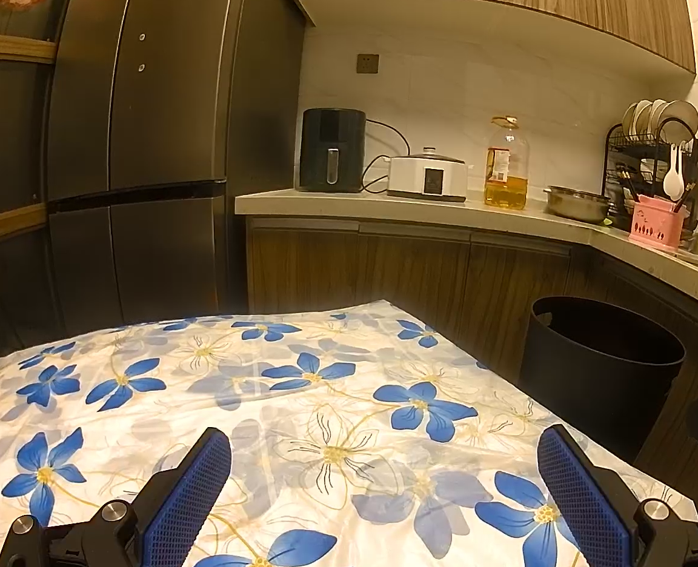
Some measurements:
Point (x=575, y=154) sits 132.4cm from the camera.
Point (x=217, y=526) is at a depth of 19.9cm.
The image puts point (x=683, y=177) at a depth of 84.3cm.
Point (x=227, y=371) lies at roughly 39.9cm from the camera.
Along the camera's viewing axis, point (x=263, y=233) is 102.2cm out.
